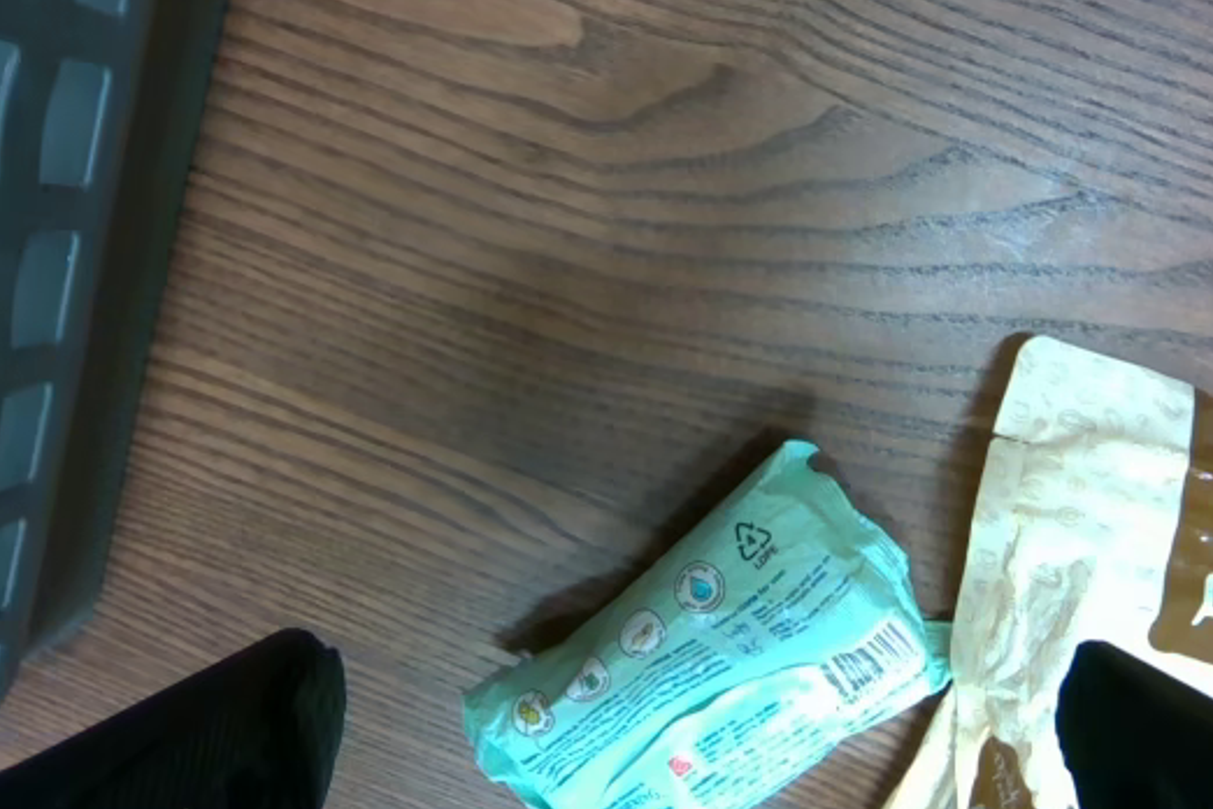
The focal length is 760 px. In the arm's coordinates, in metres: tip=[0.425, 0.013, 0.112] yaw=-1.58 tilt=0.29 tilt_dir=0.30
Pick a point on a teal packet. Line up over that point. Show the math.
Teal packet: at (763, 647)
Where the gripper would land: (724, 455)
Offset right in the picture ≈ 0.012 m
Offset up in the picture ≈ -0.044 m
Picture right, in the arm's axes = (cos(yaw), sin(yaw)) = (cos(-1.58), sin(-1.58)) = (-0.009, -1.000)
Picture up, in the arm's axes = (-sin(yaw), cos(yaw)) = (1.000, -0.009)
Move = offset right · picture right + offset up · picture up = 0.012 · (-0.009, -1.000) + (-0.044) · (1.000, -0.009) = (-0.044, -0.012) m
Target = tip + move = (0.425, 0.013) + (-0.044, -0.012) = (0.381, 0.001) m
Length of the move = √((-0.044)² + (-0.012)²) = 0.046 m
Lined up already (within 0.02 m)? 0.046 ≥ 0.02, so no
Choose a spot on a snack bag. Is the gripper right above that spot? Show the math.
Snack bag: at (1202, 538)
Where the gripper would land: (724, 455)
Offset right in the picture ≈ 0.111 m
Offset up in the picture ≈ -0.008 m
Picture right, in the arm's axes = (cos(yaw), sin(yaw)) = (cos(-1.58), sin(-1.58)) = (-0.009, -1.000)
Picture up, in the arm's axes = (-sin(yaw), cos(yaw)) = (1.000, -0.009)
Move = offset right · picture right + offset up · picture up = 0.111 · (-0.009, -1.000) + (-0.008) · (1.000, -0.009) = (-0.009, -0.111) m
Target = tip + move = (0.425, 0.013) + (-0.009, -0.111) = (0.416, -0.098) m
Length of the move = √((-0.009)² + (-0.111)²) = 0.111 m
Lined up (within 0.02 m)? 0.111 ≥ 0.02, so no
